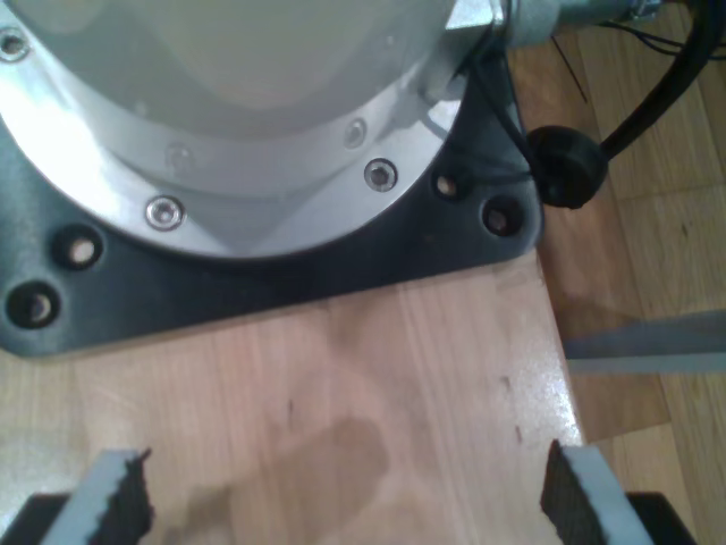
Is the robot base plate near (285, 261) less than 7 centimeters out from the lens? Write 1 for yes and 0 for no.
0
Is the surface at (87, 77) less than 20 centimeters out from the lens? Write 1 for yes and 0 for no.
1
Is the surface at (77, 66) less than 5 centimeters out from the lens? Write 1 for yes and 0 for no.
0
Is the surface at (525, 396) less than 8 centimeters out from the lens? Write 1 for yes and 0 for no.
0
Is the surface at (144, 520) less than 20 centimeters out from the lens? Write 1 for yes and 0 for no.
1
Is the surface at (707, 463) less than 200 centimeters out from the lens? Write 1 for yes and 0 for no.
1
